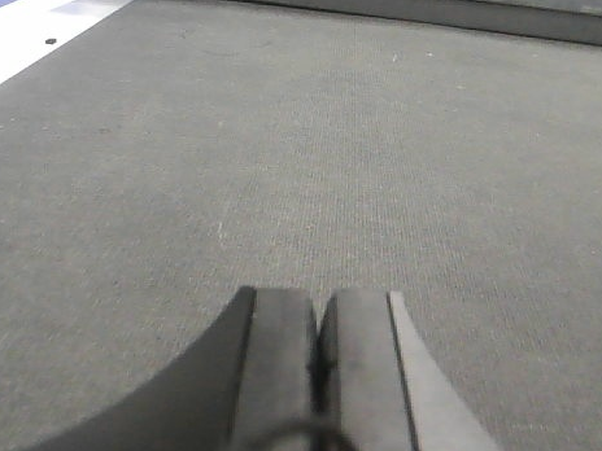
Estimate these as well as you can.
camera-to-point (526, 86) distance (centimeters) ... 72.8
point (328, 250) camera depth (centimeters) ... 37.8
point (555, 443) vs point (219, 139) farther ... point (219, 139)
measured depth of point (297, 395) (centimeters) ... 8.5
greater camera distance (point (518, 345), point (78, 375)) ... point (518, 345)
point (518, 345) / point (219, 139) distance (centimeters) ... 28.7
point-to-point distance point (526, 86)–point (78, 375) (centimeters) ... 61.6
